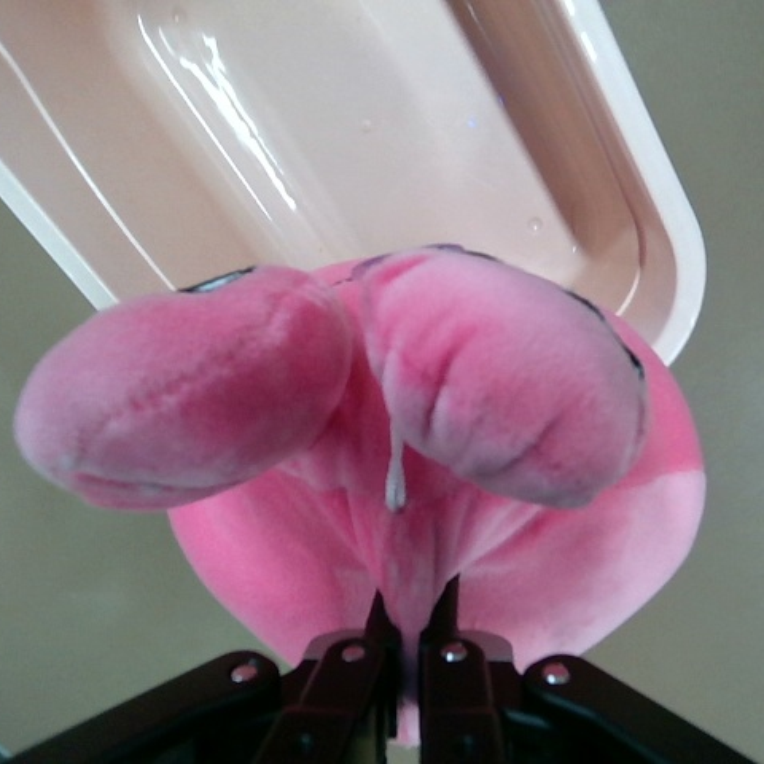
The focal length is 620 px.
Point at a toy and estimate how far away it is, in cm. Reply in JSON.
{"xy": [398, 422], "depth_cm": 12.9}
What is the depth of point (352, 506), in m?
0.145
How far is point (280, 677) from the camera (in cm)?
11.5
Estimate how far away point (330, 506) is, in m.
0.148
